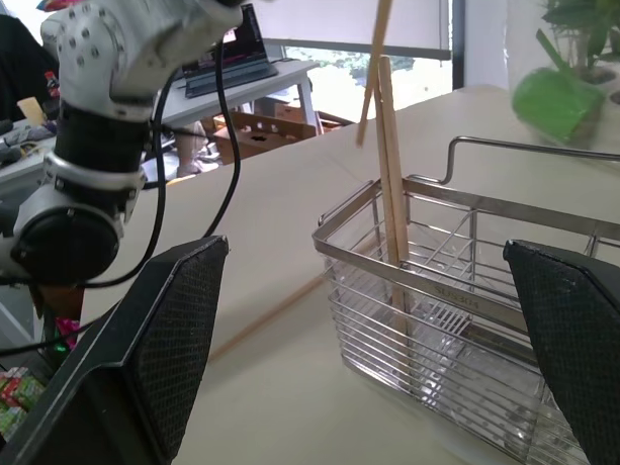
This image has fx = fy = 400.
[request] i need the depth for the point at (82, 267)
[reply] Approx. 27.3 centimetres.
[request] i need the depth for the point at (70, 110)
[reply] Approx. 25.0 centimetres.
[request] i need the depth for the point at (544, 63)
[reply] Approx. 51.1 centimetres.
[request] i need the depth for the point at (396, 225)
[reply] Approx. 27.4 centimetres.
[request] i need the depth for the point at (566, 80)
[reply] Approx. 49.7 centimetres.
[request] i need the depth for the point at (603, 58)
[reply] Approx. 46.0 centimetres.
